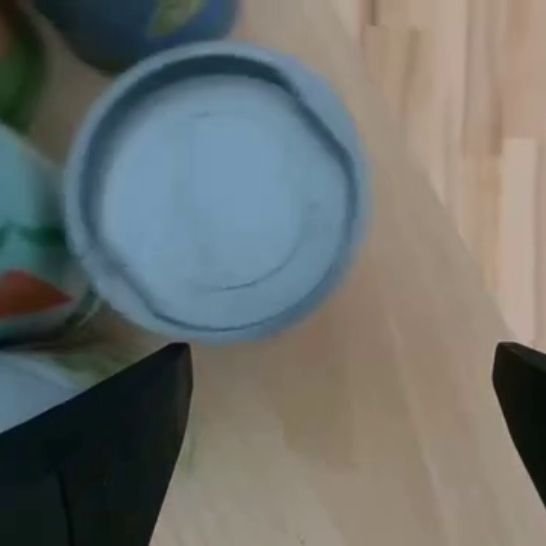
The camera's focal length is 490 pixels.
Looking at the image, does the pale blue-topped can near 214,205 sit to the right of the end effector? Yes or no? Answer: No.
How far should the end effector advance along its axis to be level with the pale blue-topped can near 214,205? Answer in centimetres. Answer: 0.8 cm.
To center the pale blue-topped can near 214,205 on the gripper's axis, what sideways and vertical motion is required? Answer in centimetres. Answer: 3.0 cm to the left, then 3.3 cm up.
